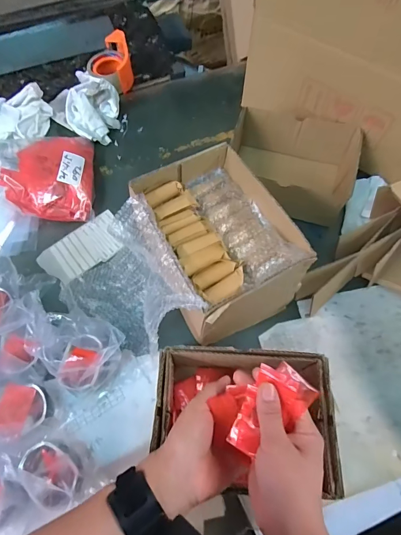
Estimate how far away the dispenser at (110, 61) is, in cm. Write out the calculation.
Edges: (124, 32), (94, 75)
Physical span ~ 11.8 cm
Apparent span = sqrt((124 - 94)**2 + (75 - 32)**2) = 52 px
Focal length ~ 350 px
Distance from the camera = focal length * physical span / apparent span = 350 * 11.8 / 52 = 79.4 cm
